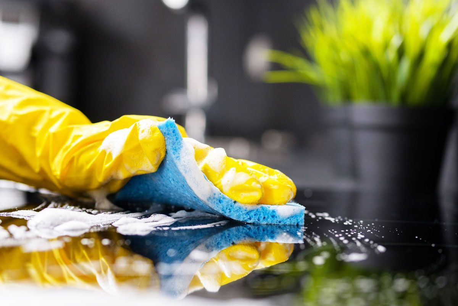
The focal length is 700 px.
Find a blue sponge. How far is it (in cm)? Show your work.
Position in the image: (198, 187)
Endpoints: (133, 176), (302, 223)
Apparent size = √((302 − 133)² + (223 − 176)²) = 175 px
Actual size ≈ 11.5 cm
Distance from the camera = focal length × actual size / apparent size = 700 × 11.5 / 175 = 46.0 cm
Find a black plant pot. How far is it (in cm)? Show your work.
Position in the image: (398, 146)
Endpoints: (352, 144), (443, 149)
Apparent size = √((443 − 352)² + (149 − 144)²) = 91 px
Actual size ≈ 9.5 cm
Distance from the camera = focal length × actual size / apparent size = 700 × 9.5 / 91 = 73.1 cm
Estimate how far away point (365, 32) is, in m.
0.753
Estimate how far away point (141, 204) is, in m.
0.519
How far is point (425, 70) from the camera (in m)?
0.724
